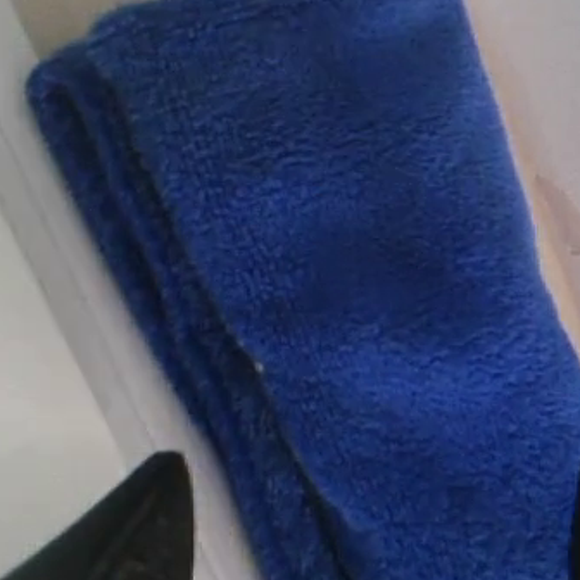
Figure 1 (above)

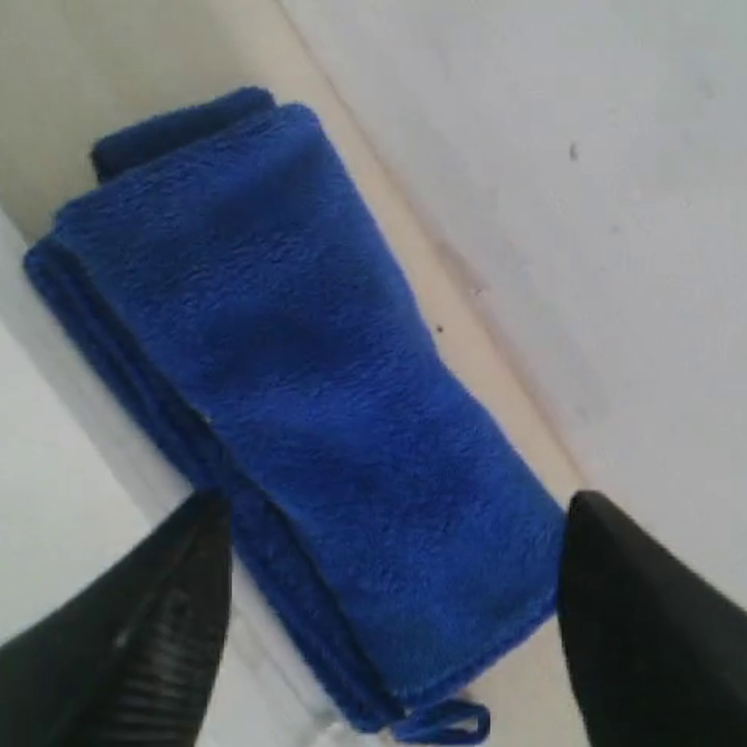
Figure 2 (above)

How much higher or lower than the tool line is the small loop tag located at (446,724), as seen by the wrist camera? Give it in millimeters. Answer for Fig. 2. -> Approximately 101 mm down.
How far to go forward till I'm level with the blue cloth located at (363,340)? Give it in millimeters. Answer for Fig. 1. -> Approx. 18 mm.
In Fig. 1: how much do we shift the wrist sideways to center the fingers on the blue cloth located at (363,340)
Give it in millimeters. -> Something like 4 mm left.
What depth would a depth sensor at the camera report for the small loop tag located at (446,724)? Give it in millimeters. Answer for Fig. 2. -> The small loop tag located at (446,724) sits about 212 mm away.
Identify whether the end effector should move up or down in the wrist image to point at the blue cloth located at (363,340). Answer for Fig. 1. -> Up, in the camera frame.
